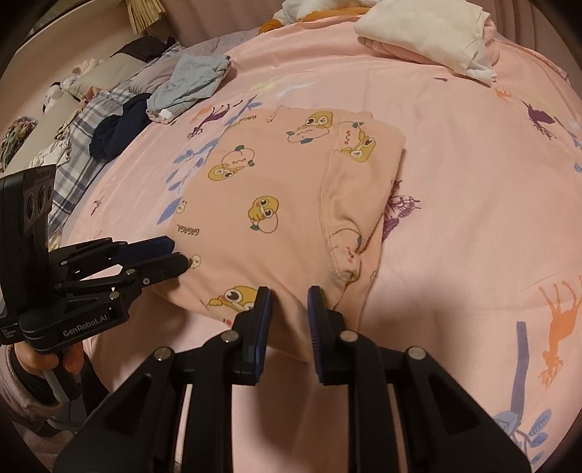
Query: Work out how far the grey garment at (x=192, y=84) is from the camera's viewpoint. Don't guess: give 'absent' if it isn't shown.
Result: 42.6cm
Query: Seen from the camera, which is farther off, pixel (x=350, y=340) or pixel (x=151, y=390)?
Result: Pixel (x=350, y=340)
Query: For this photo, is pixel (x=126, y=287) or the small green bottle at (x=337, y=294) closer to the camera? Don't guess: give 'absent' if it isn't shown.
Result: absent
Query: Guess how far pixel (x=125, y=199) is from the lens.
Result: 28.6cm
